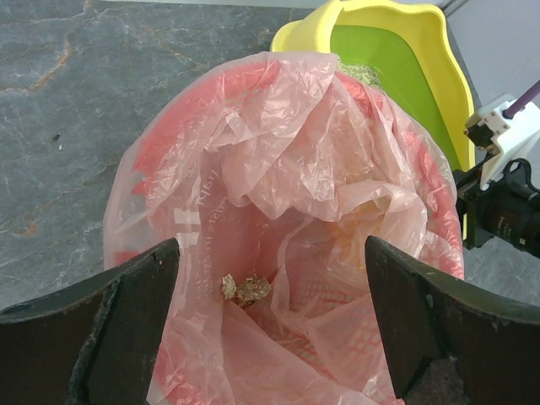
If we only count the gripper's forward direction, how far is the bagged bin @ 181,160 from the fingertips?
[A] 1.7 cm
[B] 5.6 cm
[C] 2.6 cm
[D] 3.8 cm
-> [B] 5.6 cm
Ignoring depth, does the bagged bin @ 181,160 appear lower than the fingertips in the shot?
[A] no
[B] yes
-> [A] no
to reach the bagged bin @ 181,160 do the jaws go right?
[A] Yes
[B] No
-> [B] No
